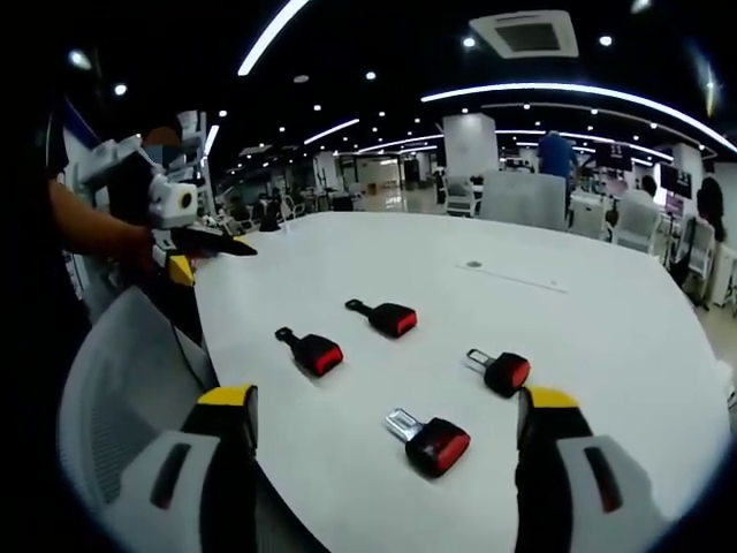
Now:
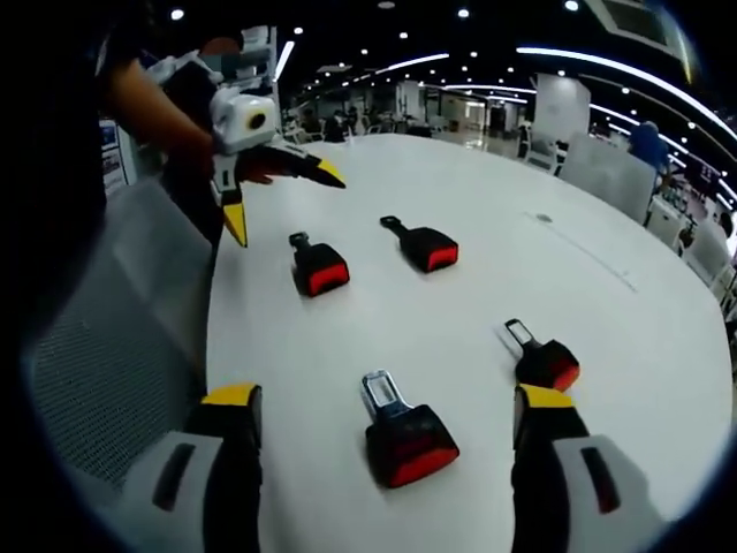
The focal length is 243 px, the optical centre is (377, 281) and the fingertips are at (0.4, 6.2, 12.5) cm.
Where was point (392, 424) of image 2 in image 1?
[420, 434]
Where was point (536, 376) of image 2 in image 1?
[499, 379]
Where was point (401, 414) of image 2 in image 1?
[422, 428]
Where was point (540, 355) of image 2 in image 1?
[498, 366]
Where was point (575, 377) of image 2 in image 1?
[527, 371]
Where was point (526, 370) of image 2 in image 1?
[491, 378]
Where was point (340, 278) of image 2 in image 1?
[337, 357]
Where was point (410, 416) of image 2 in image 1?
[430, 427]
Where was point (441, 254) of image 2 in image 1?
[405, 321]
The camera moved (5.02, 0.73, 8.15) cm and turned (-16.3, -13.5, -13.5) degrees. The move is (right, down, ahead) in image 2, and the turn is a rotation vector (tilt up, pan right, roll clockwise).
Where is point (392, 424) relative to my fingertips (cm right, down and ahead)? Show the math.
In image 1: (420, 434)
Lens distortion: too large to triangulate
Depth ≈ 13.1 cm
Right of the camera ≈ 0.9 cm
Down from the camera ≈ 8.8 cm
Offset = (right, down, depth) - fingertips = (0.9, 8.8, 13.1) - (0.4, 6.2, 12.5) = (0.5, 2.6, 0.6) cm
Between the fingers? no
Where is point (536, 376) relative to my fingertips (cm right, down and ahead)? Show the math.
In image 1: (499, 379)
Lens distortion: too large to triangulate
Depth ≈ 14.7 cm
Right of the camera ≈ 12.1 cm
Down from the camera ≈ 7.2 cm
Offset = (right, down, depth) - fingertips = (12.1, 7.2, 14.7) - (0.4, 6.2, 12.5) = (11.7, 1.0, 2.2) cm
Between the fingers? no
